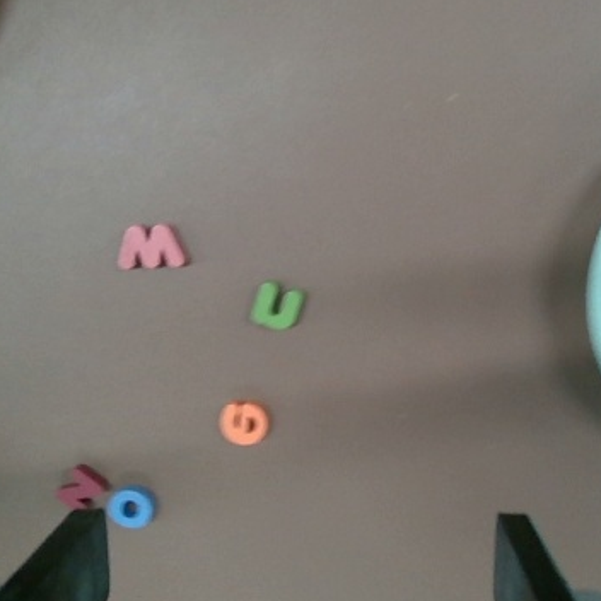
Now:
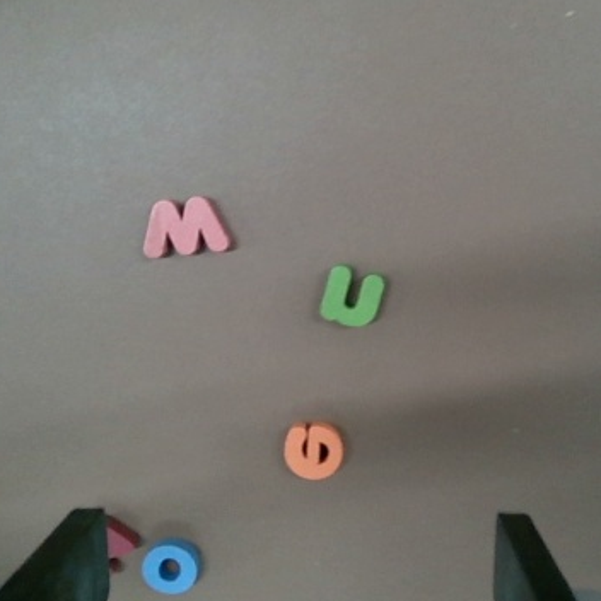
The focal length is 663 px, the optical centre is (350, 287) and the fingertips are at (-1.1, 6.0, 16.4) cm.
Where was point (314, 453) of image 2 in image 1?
[244, 424]
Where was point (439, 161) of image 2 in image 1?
[349, 205]
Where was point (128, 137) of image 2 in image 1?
[110, 175]
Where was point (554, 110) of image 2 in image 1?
[439, 170]
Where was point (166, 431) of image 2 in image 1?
[131, 402]
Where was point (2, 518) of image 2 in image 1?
[3, 464]
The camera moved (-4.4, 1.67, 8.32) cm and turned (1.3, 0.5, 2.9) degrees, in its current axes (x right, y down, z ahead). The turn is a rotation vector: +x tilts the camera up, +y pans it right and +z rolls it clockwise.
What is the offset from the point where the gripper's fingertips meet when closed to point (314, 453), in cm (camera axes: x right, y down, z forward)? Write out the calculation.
In image 1: (244, 424)
Lens distortion: small
Corrected for the turn = (244, 424) rotated by (-1.3, -0.5, -2.9) degrees = (245, 445)
Shift in x = 245 - 314 = -69 px
Pixels from centre = 245 - 350 = -105 px
Depth = (focal length * move right - pixels from centre * move ahead) / shift = (663 * (-4.4) - (-105) * 8.32) / (-69) = (-2917.2 - (-873.6)) / (-69) = -2043.6 / (-69) = 29.6 cm
Right of the camera = (x - centre x) * depth / focal length = (314 - 350) * 29.6 / 663 = -1.6 cm
Down from the camera = (y - centre y) * depth / focal length = (453 - 287) * 29.6 / 663 = 7.4 cm
Offset = (right, down, depth) - fingertips = (-1.6, 7.4, 29.6) - (-1.1, 6.0, 16.4) = (-0.5, 1.4, 13.2) cm
Would closing now pinch that exact spot? no
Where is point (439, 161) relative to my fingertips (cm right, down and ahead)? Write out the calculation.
In image 1: (349, 205)
Lens distortion: small
Corrected for the turn = (349, 205) rotated by (-1.3, -0.5, -2.9) degrees = (339, 221)
Shift in x = 339 - 439 = -100 px
Pixels from centre = 339 - 350 = -11 px
Depth = (focal length * move right - pixels from centre * move ahead) / shift = (663 * (-4.4) - (-11) * 8.32) / (-100) = (-2917.2 - (-91.52)) / (-100) = -2825.68 / (-100) = 28.3 cm
Right of the camera = (x - centre x) * depth / focal length = (439 - 350) * 28.3 / 663 = 3.8 cm
Down from the camera = (y - centre y) * depth / focal length = (161 - 287) * 28.3 / 663 = -5.4 cm
Offset = (right, down, depth) - fingertips = (3.8, -5.4, 28.3) - (-1.1, 6.0, 16.4) = (4.9, -11.4, 11.9) cm
Would closing now pinch that exact spot? no
